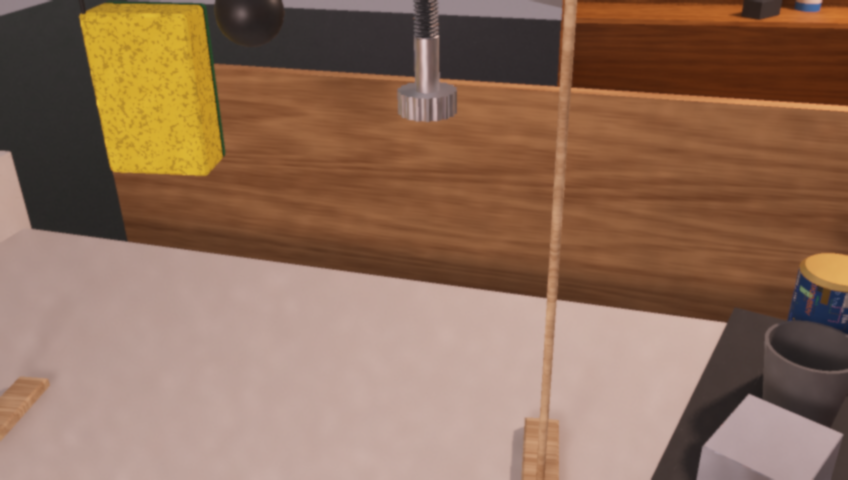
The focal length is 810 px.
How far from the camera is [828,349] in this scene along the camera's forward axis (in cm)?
70.6

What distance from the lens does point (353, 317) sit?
889mm

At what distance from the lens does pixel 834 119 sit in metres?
0.954

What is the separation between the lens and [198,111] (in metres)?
0.542

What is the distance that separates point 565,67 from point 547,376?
231mm

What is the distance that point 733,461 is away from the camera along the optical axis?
58.0 cm

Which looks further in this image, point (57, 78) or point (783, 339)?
point (57, 78)

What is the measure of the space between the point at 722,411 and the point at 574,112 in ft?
1.467

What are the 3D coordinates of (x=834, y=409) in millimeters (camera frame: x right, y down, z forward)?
(341, 141, 674)

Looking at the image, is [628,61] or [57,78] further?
[57,78]

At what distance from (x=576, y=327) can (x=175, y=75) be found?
50.7 cm

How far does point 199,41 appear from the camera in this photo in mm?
536

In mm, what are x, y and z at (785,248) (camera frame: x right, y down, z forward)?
(464, 11, 1041)

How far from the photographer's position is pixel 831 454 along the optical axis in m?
0.589

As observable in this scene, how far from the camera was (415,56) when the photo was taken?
505mm

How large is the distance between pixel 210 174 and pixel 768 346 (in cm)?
86.0

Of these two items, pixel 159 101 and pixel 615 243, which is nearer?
pixel 159 101
